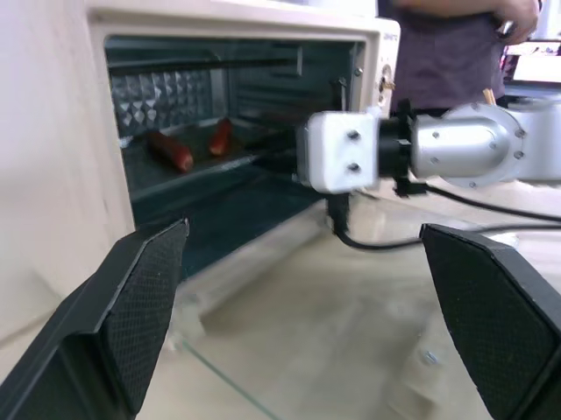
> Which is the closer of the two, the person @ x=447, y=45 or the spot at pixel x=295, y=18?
the spot at pixel x=295, y=18
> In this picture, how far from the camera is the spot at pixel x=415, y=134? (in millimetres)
approximately 232mm
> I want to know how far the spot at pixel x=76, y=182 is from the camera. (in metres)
approximately 0.166m
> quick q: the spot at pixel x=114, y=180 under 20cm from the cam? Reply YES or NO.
YES
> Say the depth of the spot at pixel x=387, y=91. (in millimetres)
approximately 353mm
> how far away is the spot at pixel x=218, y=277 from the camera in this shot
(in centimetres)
approximately 24.2cm
